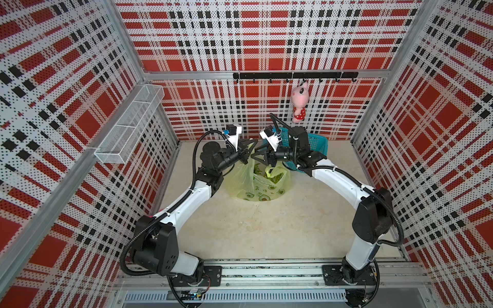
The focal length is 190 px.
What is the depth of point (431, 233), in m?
0.73
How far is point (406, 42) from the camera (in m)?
0.80
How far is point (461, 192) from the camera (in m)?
0.62
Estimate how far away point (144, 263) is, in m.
0.43
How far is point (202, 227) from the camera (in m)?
0.90
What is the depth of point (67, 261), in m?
0.56
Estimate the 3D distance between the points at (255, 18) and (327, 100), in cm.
55.8
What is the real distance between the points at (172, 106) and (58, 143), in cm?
59.3
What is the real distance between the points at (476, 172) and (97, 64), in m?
1.30
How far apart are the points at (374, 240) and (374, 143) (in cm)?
76.2
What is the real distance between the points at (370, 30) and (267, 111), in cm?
59.4
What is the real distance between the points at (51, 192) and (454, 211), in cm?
124.7
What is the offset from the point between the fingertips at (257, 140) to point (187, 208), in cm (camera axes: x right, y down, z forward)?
-18.4, 20.4, -23.3
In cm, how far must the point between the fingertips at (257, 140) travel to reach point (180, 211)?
38.3
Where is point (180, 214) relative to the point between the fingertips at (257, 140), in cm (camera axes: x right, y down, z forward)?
-19.3, 21.4, -25.8
